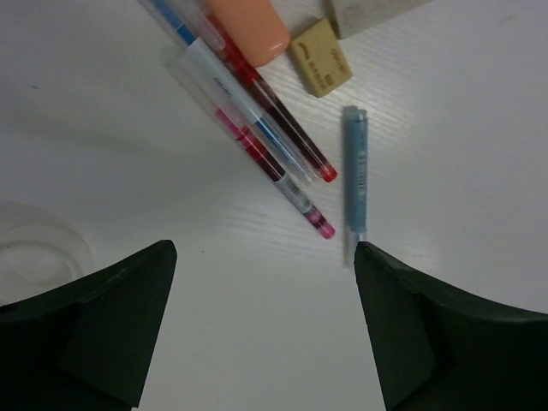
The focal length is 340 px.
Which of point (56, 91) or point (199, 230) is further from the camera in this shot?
point (199, 230)

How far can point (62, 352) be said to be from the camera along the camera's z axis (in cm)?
7.4

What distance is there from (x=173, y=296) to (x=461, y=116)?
22.2cm

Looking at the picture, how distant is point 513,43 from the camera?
19.8 centimetres

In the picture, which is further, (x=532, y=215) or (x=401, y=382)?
(x=532, y=215)

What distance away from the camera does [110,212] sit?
0.19m

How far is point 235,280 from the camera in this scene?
23.0 centimetres

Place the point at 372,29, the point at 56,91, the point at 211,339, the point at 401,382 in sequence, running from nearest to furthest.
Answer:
1. the point at 401,382
2. the point at 56,91
3. the point at 372,29
4. the point at 211,339

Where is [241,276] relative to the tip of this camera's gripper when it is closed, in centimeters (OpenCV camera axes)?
(-1.8, 2.9, 8.0)

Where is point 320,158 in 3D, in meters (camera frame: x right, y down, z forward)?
(0.026, -0.030, 0.198)

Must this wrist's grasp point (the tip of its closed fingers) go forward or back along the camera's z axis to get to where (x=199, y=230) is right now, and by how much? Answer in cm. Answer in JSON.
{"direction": "forward", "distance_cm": 5.7}

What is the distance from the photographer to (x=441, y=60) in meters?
0.19

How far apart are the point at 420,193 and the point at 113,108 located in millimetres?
198

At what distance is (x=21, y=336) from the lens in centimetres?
6.2

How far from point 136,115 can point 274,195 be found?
89 millimetres

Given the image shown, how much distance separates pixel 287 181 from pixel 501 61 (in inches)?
5.91

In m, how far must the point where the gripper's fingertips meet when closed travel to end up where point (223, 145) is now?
0.07

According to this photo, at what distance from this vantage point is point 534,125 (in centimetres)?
22.9

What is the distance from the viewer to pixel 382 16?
16.5 cm

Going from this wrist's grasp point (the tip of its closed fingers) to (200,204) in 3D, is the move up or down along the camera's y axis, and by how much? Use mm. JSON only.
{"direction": "up", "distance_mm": 20}

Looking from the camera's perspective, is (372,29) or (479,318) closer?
(479,318)

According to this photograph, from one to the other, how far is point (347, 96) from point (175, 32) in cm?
9.6

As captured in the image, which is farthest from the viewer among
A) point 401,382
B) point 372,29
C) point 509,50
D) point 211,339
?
point 211,339

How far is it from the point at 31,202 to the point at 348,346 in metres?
0.25

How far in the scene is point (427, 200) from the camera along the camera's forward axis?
0.24 meters

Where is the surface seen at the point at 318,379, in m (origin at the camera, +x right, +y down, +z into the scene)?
(0.038, 0.153, 0.300)

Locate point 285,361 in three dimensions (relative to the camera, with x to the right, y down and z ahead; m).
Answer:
(0.008, 0.127, 0.279)
